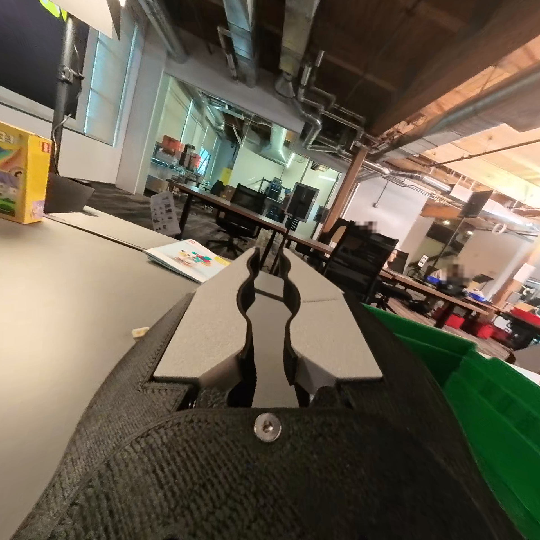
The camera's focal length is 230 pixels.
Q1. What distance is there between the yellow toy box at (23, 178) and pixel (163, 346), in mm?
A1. 476 mm.

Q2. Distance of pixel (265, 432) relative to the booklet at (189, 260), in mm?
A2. 462 mm.

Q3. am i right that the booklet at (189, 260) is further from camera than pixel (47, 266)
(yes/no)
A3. Yes.

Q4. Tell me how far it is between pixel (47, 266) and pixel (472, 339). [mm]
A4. 6062 mm.

